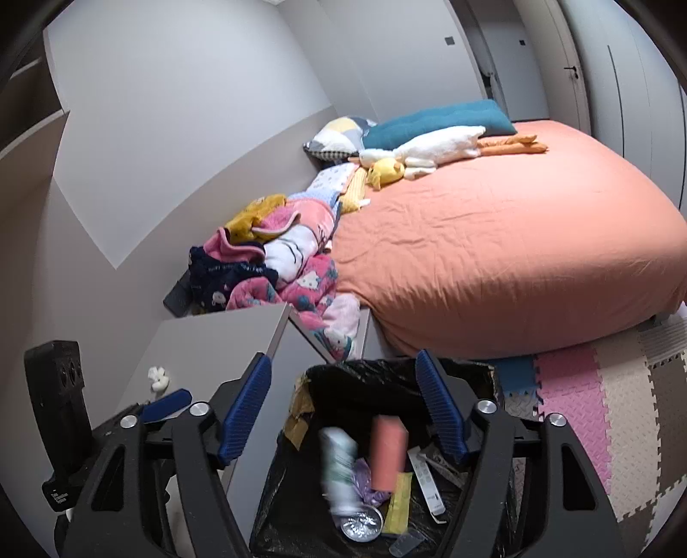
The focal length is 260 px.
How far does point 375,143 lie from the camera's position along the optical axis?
157.5cm

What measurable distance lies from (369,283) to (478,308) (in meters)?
0.348

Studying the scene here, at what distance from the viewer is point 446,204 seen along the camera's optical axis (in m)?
0.971

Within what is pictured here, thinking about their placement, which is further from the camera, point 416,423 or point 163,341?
point 163,341

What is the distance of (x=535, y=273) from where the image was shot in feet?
2.023

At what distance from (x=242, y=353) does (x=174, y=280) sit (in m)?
0.496

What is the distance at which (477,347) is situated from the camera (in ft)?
2.588

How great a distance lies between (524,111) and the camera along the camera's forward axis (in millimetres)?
2370

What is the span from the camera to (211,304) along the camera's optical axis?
0.677 metres

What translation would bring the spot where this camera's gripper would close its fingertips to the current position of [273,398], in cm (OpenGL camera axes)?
(-11.2, -13.4, -24.7)

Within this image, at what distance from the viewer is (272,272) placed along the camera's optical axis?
27.33 inches

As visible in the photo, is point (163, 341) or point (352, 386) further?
point (163, 341)

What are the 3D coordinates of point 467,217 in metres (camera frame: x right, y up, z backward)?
(0.451, 0.260, -0.864)

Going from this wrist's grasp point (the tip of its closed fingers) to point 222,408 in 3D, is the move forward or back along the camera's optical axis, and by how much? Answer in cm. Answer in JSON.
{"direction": "back", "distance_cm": 5.2}

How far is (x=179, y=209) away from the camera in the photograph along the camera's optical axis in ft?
2.422

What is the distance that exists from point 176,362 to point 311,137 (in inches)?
70.79

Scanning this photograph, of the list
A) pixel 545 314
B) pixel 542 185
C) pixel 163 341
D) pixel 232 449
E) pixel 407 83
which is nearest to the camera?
pixel 232 449

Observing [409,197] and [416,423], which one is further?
[409,197]

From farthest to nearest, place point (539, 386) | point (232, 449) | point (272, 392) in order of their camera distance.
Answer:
point (539, 386)
point (272, 392)
point (232, 449)

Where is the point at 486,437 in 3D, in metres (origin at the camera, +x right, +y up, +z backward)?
(0.042, -0.044, -0.060)

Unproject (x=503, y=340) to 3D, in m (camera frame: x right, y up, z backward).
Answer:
(0.526, -0.169, -0.749)

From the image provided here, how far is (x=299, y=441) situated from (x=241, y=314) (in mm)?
262

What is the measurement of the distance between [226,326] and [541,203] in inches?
42.09

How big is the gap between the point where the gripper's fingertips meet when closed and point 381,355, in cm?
76.0

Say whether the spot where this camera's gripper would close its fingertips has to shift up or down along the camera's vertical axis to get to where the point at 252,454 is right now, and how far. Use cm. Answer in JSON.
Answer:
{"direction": "down", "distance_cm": 20.1}

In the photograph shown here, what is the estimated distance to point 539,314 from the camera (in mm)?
653

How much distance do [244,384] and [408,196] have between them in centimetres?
118.3
